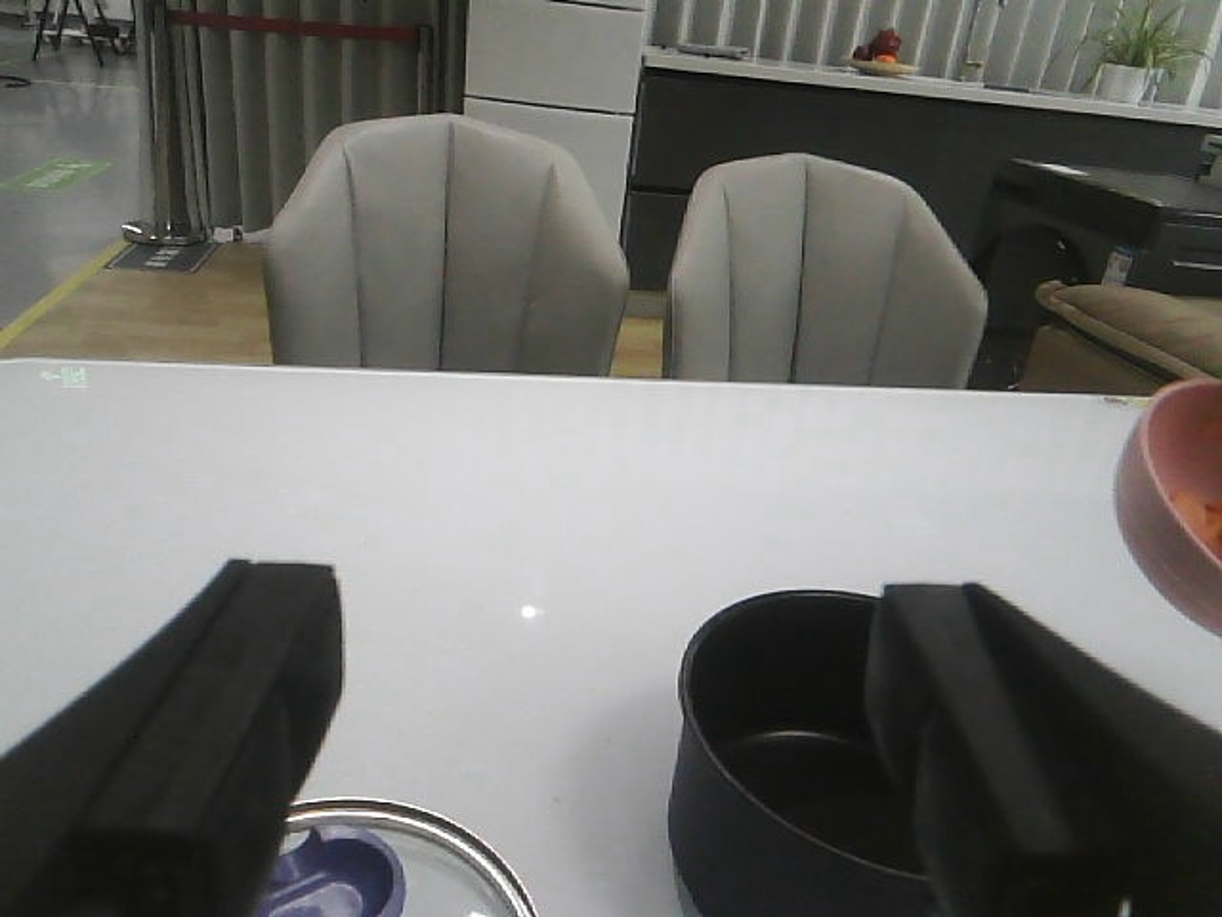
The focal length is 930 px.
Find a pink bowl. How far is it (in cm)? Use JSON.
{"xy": [1180, 554], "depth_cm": 36.9}
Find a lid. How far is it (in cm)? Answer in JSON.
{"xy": [358, 858], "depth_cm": 34.0}
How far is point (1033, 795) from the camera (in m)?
0.081
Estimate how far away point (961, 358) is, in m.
1.329
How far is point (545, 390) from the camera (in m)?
0.877
